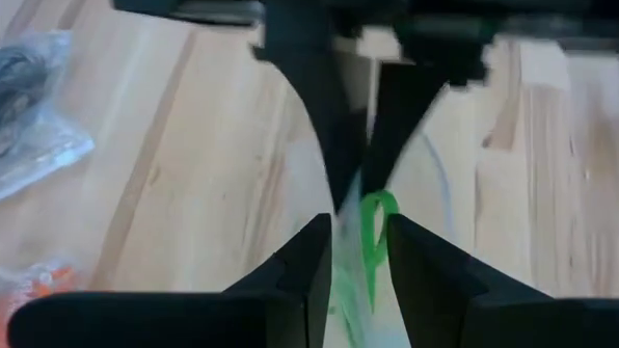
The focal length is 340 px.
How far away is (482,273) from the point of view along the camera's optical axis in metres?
0.064

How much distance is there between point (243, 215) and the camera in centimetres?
26.4

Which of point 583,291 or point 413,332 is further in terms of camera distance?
point 583,291

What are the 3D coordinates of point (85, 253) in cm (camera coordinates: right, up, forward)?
(-16.6, -5.9, 25.3)

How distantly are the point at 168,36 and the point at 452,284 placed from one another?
338 mm

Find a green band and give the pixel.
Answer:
[374,237]

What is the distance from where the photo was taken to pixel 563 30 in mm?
89

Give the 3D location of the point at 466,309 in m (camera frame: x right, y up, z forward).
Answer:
(0.026, -0.022, 0.054)

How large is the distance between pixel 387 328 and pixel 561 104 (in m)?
0.253

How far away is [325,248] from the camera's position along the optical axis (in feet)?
0.264

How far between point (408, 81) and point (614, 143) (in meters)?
0.298

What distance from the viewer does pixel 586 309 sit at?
0.033 meters

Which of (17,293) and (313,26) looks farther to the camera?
(17,293)

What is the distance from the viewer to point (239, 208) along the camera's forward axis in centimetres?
26.5

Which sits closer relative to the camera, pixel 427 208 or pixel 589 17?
pixel 589 17

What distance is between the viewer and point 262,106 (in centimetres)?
29.5

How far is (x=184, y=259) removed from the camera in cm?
25.2

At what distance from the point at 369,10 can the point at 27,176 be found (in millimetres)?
289
